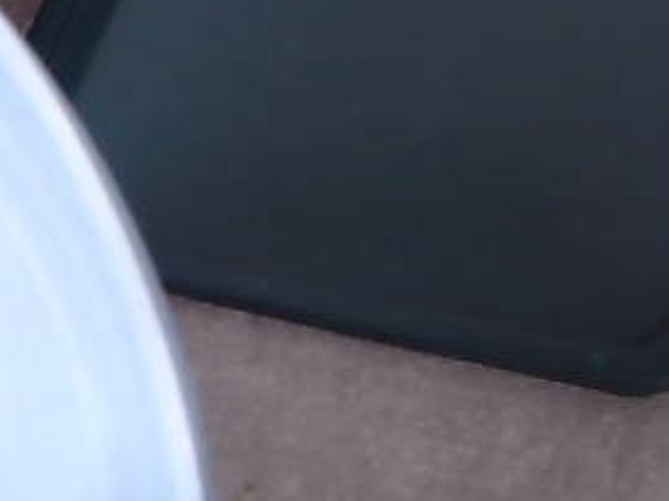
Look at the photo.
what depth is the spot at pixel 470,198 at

14.7 inches.

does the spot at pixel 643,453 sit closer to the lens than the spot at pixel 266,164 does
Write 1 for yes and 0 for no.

1

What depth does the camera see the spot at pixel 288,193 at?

15.3 inches.

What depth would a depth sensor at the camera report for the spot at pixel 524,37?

15.6 inches.

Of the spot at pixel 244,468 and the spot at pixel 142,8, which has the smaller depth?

The spot at pixel 244,468.

